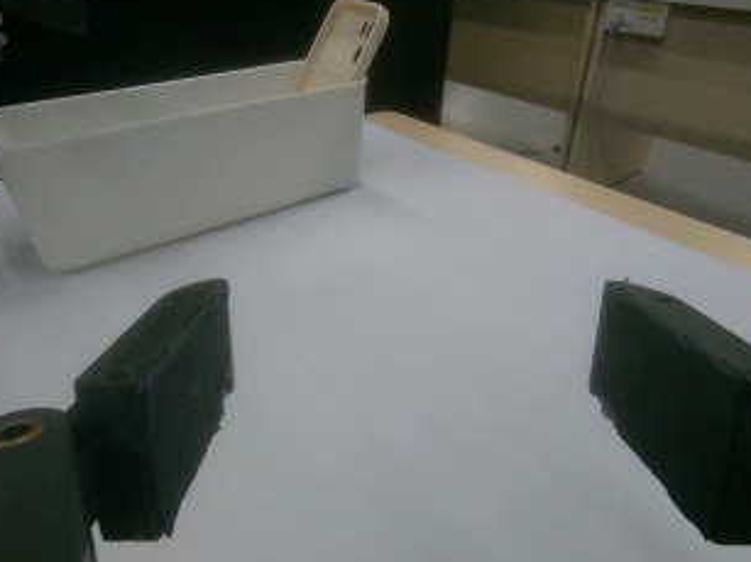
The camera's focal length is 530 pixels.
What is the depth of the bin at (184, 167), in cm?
37.1
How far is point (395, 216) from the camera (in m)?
0.43
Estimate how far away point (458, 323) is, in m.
0.32
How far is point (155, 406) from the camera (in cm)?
7.0
